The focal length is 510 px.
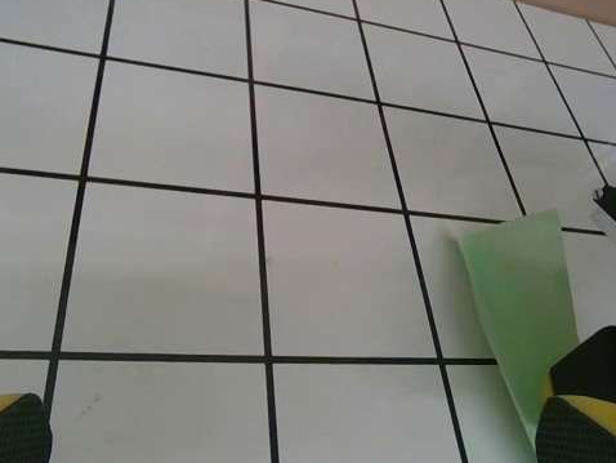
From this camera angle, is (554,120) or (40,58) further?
(554,120)

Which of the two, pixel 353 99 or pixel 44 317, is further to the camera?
pixel 353 99

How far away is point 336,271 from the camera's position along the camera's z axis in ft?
0.972

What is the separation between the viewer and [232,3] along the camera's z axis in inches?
15.74

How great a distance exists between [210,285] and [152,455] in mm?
87

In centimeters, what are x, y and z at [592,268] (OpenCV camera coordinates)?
(20.2, 2.7, 36.8)

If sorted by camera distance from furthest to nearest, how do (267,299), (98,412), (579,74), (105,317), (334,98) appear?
(579,74), (334,98), (267,299), (105,317), (98,412)

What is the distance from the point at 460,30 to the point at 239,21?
22.2 centimetres

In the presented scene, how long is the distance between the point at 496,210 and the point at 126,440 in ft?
0.927

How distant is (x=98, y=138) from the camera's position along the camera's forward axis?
292 mm

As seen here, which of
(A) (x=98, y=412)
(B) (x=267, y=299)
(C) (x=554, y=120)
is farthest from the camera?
(C) (x=554, y=120)

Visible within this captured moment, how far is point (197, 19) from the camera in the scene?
1.236ft

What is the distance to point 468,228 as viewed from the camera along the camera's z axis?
1.148 feet

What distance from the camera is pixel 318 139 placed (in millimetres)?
349

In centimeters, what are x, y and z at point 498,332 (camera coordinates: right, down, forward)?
(11.4, 6.0, 30.9)

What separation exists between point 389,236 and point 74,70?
22.5 centimetres

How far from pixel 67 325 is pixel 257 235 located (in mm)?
110

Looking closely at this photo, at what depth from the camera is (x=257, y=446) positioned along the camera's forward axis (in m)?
0.231

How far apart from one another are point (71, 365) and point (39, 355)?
1.5 centimetres

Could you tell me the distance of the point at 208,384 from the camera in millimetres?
238

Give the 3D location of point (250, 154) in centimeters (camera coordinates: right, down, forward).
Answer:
(-3.7, -4.9, 32.4)

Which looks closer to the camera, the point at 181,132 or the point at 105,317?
the point at 105,317

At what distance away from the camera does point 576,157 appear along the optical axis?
17.19 inches
